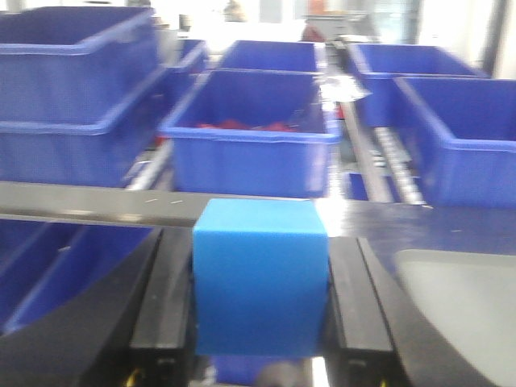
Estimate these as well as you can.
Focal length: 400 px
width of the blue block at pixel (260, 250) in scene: 33 mm.
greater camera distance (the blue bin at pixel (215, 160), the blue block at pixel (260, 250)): The blue bin.
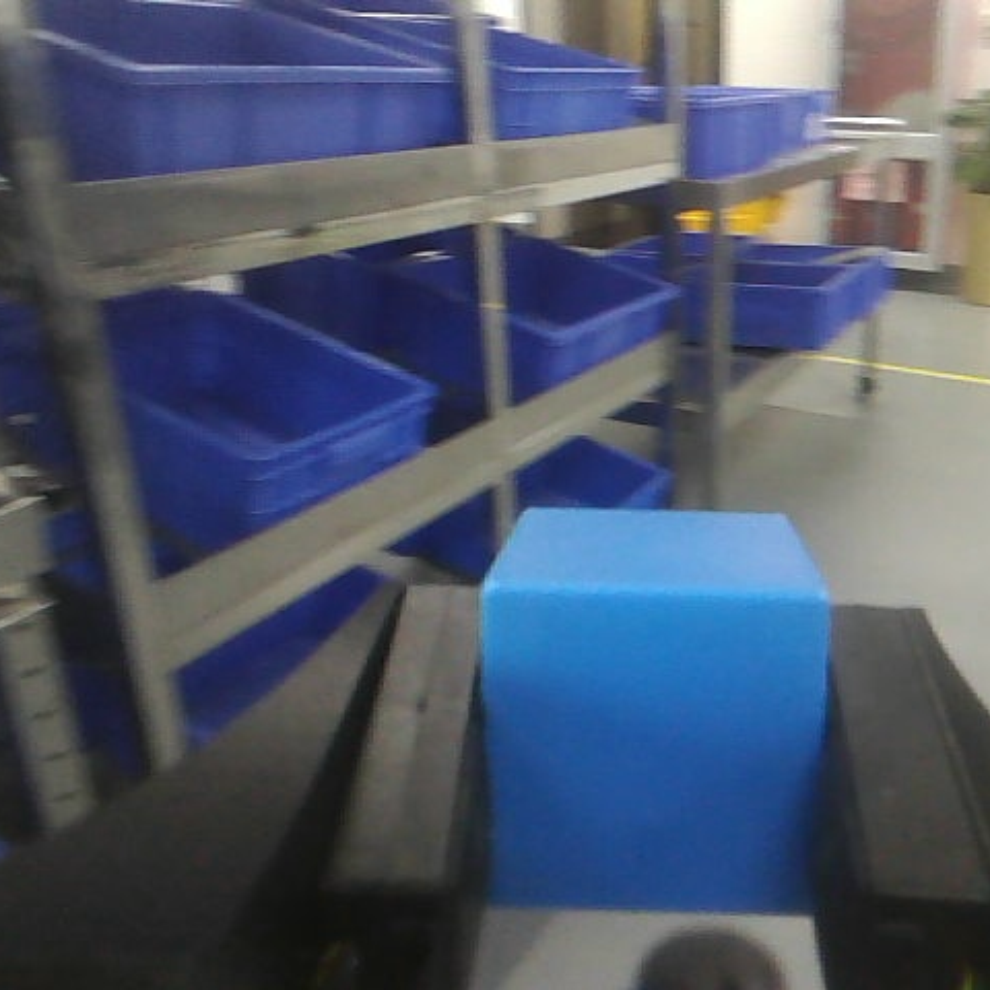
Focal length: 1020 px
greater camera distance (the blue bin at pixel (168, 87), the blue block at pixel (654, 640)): The blue bin.
